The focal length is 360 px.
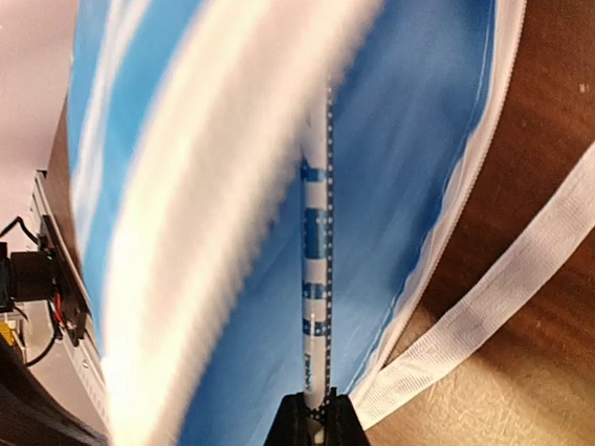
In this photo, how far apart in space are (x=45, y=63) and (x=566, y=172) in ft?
1.907

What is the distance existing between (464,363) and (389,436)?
51 mm

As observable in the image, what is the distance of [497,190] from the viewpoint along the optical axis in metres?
0.116

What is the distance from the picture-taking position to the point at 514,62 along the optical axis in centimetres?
10.9

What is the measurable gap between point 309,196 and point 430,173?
0.246ft

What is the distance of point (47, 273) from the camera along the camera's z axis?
0.361 m

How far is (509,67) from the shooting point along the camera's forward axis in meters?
0.110

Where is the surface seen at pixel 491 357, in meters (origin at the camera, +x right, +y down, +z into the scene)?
(0.073, 0.052, 0.115)

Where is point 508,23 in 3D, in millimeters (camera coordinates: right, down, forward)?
(83, -80, 108)

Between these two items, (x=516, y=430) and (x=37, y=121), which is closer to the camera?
(x=516, y=430)

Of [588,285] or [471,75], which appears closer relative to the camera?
[588,285]

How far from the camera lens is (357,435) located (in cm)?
6.9

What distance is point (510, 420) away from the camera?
10.8 centimetres

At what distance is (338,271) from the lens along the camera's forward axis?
0.137 m

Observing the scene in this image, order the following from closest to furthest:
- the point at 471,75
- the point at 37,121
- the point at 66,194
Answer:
the point at 471,75
the point at 66,194
the point at 37,121

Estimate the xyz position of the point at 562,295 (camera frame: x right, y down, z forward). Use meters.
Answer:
(0.094, 0.026, 0.100)

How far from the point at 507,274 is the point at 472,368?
0.039m

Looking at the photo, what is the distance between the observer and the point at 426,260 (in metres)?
0.132

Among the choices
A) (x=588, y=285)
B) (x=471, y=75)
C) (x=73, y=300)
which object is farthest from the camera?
(x=73, y=300)

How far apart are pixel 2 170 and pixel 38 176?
6.7cm

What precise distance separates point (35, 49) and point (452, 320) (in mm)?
574

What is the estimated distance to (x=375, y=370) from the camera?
14.3cm

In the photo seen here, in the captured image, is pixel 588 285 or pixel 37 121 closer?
pixel 588 285
